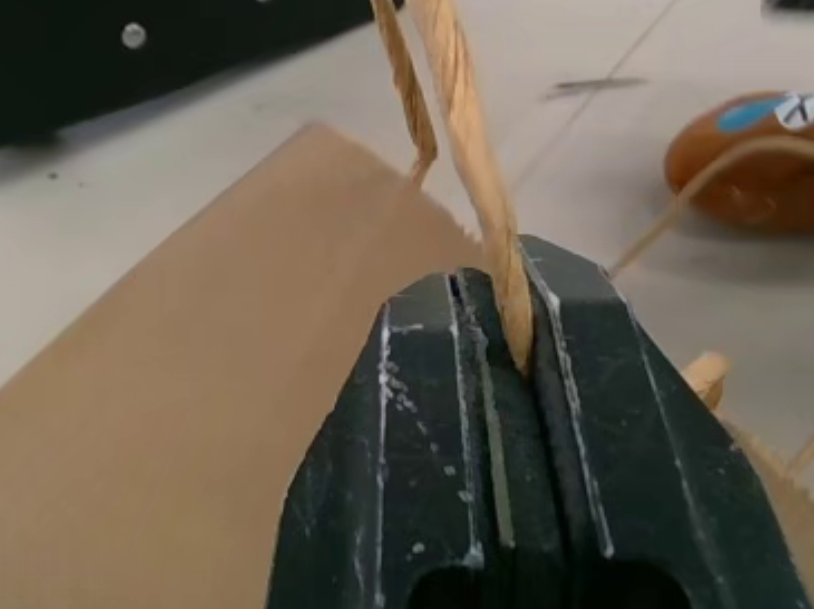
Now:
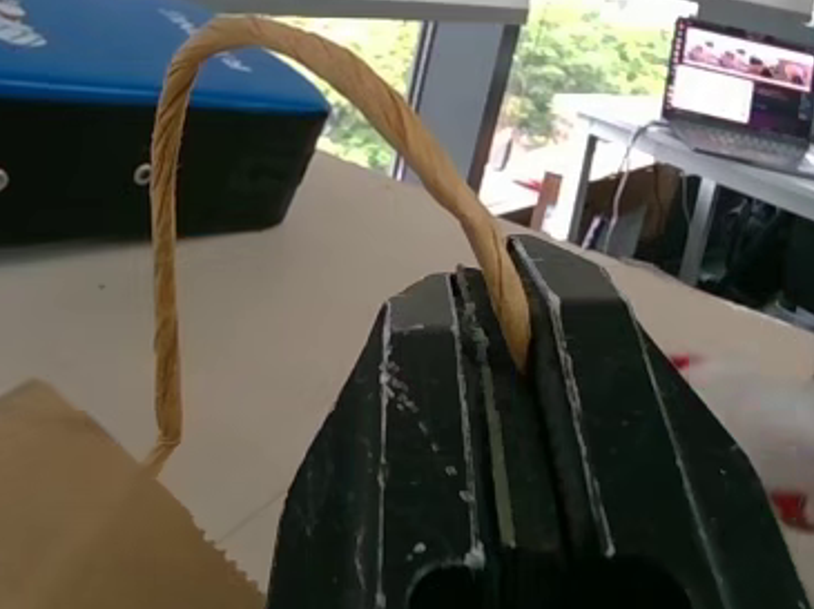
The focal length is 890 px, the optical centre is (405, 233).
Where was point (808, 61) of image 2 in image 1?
out of view
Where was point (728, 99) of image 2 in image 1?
out of view
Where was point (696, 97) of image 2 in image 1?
out of view
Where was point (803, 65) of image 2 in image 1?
out of view
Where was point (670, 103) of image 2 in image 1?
out of view
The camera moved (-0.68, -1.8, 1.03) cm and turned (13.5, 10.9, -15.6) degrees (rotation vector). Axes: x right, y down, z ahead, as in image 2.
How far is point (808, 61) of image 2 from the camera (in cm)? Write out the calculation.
Match in image 1: out of view, so can't triangulate
Depth: about 159.2 cm
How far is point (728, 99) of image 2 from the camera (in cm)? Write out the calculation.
Match in image 1: out of view, so can't triangulate
Depth: about 158.9 cm
